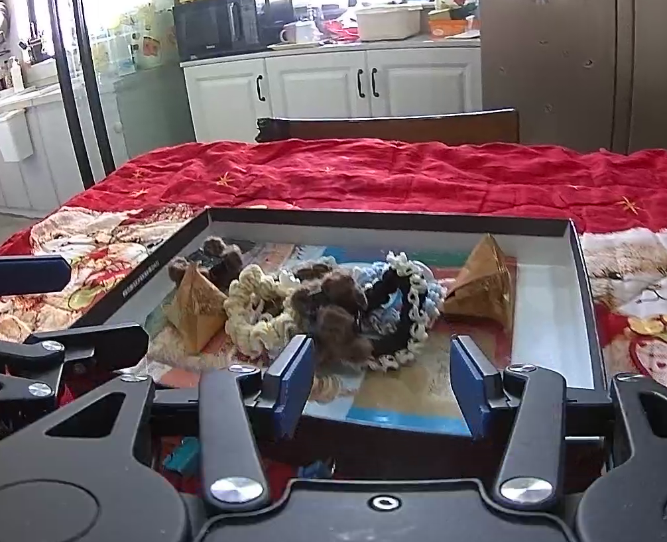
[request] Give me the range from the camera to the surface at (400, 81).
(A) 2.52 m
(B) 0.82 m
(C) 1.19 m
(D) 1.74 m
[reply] D
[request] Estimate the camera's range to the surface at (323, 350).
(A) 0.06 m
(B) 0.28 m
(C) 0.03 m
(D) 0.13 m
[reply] B
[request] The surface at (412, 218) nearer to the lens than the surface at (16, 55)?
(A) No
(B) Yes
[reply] B
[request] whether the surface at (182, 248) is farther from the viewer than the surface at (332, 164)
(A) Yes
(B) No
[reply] B
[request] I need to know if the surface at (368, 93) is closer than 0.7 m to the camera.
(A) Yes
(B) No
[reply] B
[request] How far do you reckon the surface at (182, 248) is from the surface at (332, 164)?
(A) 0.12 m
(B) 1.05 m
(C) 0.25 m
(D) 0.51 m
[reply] C
